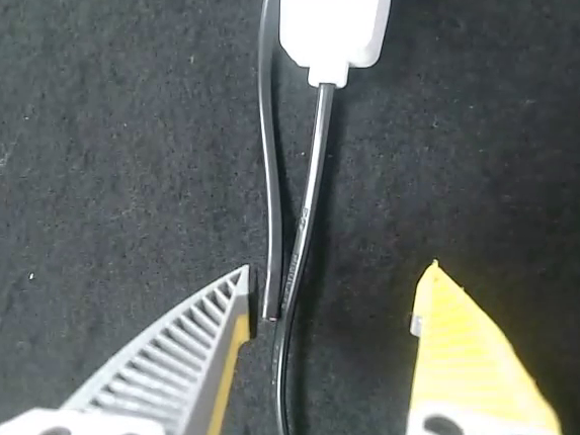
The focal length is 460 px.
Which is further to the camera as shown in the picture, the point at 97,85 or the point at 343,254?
the point at 97,85

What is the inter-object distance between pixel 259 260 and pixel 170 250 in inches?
1.29

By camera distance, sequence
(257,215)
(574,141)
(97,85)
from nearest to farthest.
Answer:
(574,141) < (257,215) < (97,85)

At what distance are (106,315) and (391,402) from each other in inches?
3.93

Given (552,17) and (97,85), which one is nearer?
(552,17)

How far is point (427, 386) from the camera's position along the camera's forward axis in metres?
0.084

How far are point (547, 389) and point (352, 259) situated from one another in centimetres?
5.9

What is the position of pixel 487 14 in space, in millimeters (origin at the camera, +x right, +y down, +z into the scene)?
(56, -58, 131)

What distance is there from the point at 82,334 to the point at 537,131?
160 mm

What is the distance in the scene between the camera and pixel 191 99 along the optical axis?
0.159 m

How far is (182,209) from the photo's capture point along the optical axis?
15.6 centimetres

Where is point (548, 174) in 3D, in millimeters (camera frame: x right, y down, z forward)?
(68, -11, 122)

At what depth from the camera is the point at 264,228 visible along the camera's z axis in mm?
146

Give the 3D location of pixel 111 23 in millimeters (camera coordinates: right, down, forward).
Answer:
(-68, -74, 173)

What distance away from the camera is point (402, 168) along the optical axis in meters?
0.134

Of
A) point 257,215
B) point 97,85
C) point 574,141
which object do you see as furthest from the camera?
point 97,85

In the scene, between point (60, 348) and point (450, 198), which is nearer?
point (450, 198)

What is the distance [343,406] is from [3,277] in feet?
0.454

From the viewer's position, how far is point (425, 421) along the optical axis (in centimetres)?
7.5

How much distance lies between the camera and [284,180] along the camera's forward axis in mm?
145

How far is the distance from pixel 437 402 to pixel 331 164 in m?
0.079

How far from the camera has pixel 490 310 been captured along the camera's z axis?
4.85 inches

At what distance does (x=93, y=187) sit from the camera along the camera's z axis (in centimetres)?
16.9
